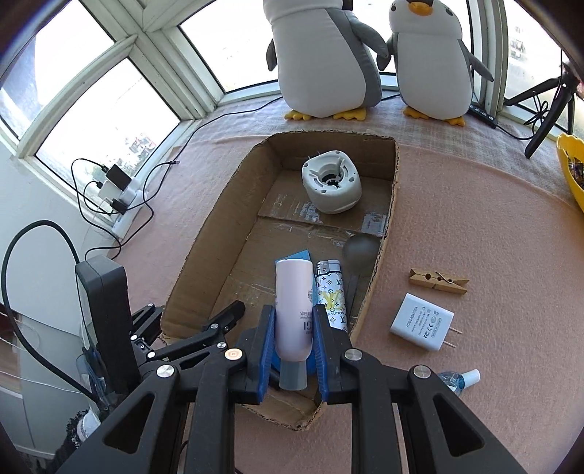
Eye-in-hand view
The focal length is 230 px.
Question: Estimate the camera's range to the surface at column 140, row 255. Round it. Write numbers in words.
Answer: Thirty-six centimetres.

Question: depth check: the surface at column 252, row 214 beyond the surface at column 363, row 358? Reply YES or NO.
Answer: YES.

Question: Which of these two is further from the camera: the surface at column 416, row 228, the surface at column 147, row 300?
Answer: The surface at column 147, row 300.

Question: Along the viewing direction, how far away is the surface at column 408, row 193? Round it. Write numbers in words.
Answer: Twenty-two centimetres.

Question: The surface at column 408, row 193 from the surface at column 252, row 214, distance? Round it. Write numbers in words.
Answer: Nineteen centimetres.

Question: I need to know if the surface at column 303, row 104 is closer than 50 centimetres to the camera. Reply YES or NO.
Answer: YES.

